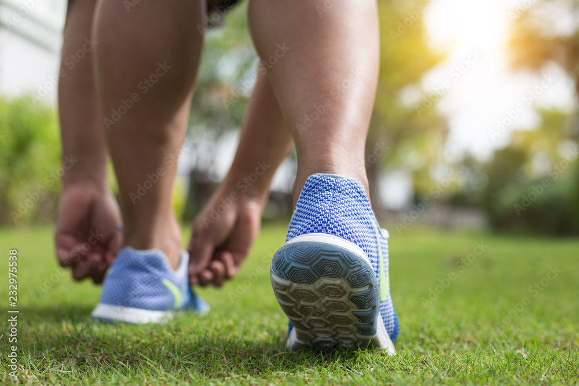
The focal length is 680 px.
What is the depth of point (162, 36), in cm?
70.0
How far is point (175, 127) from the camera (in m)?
0.736
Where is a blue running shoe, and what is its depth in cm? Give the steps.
Pixel: (335, 271)
Edges: (325, 175), (344, 345)
Span in the image = √((344 - 325)² + (345 - 175)²) = 171 px
Physical span ≈ 14.0 cm
Distance = focal length × physical span / span in the image = 680 × 14.0 / 171 = 55.7 cm
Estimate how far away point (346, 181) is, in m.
0.576
